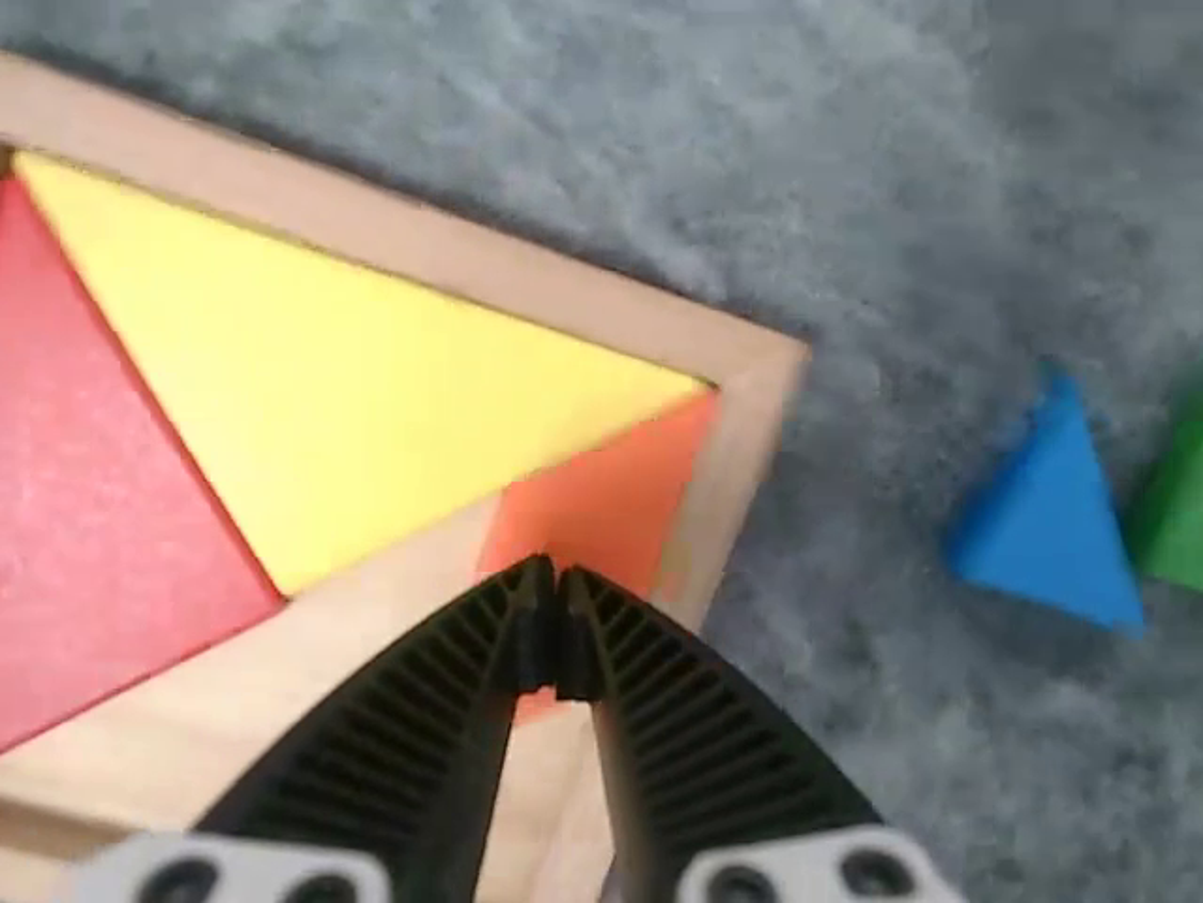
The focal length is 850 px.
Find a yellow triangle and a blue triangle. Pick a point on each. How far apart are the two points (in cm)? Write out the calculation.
Yellow triangle: at (348, 403), depth ≈ 13.0 cm
Blue triangle: at (1038, 537), depth ≈ 13.9 cm
Difference across the image ≈ 11.1 cm
Depth difference = 13.9 − 13.0 = 0.9 cm
Straight-line distance = √(difference across the image² + depth difference²) = √(11.1² + 0.9²) = 11.1 cm
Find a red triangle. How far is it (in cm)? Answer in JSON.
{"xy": [126, 569], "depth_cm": 13.4}
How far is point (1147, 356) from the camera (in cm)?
14.1
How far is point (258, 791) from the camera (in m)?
0.08
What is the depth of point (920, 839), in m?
0.16
